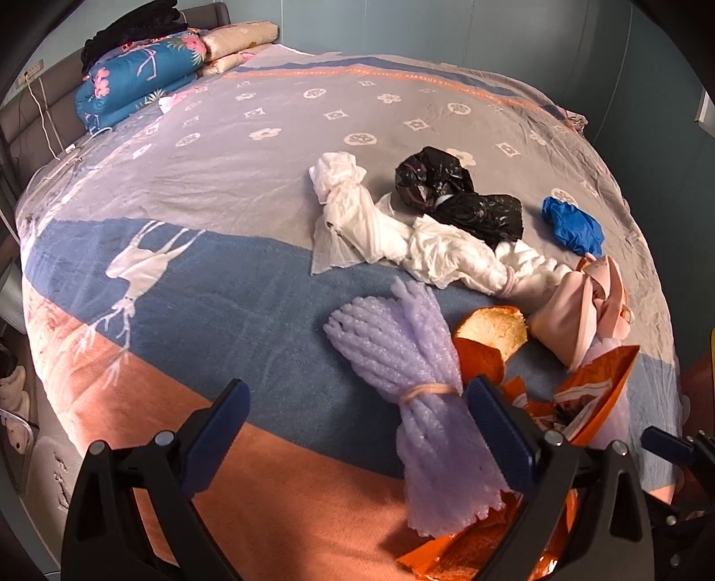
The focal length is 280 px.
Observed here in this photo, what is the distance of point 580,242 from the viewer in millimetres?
203

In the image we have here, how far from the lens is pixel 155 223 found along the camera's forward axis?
0.718 ft

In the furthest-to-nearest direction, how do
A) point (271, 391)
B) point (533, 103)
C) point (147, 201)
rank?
point (533, 103) → point (147, 201) → point (271, 391)

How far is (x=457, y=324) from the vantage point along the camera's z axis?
0.549 ft

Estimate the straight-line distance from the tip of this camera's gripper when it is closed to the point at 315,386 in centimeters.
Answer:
2.8

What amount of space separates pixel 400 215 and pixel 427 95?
0.41 meters

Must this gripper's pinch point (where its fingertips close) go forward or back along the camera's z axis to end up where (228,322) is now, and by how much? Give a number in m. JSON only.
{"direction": "forward", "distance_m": 0.032}

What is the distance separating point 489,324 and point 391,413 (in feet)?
0.25

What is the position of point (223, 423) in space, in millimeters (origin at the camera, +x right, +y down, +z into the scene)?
(-49, 44, 86)

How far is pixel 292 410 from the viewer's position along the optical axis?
13.5cm

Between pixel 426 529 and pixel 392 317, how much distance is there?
101mm

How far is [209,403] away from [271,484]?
56 mm

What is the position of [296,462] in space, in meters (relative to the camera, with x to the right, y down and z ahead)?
(-0.030, 0.079, 0.119)

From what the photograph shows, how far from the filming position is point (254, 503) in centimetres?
10.2

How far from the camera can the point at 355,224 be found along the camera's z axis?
194mm

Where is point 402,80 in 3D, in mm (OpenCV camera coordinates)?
(104, -518, 476)

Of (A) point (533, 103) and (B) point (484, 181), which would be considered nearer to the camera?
(B) point (484, 181)

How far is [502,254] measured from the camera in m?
0.19

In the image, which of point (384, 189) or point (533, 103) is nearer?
point (384, 189)

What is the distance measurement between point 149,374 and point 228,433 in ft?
0.30

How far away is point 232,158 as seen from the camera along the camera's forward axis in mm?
296

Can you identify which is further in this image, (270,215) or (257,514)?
(270,215)

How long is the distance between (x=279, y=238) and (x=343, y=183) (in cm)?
6.8

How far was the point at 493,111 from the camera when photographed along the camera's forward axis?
1.291 feet

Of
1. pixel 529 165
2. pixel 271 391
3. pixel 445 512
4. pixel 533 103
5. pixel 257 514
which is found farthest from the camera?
pixel 533 103

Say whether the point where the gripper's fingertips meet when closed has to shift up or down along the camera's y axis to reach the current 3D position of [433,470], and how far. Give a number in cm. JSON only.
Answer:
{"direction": "down", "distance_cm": 2.7}

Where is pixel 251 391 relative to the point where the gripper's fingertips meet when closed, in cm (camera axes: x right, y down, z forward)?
(-5.8, 1.4, 0.8)
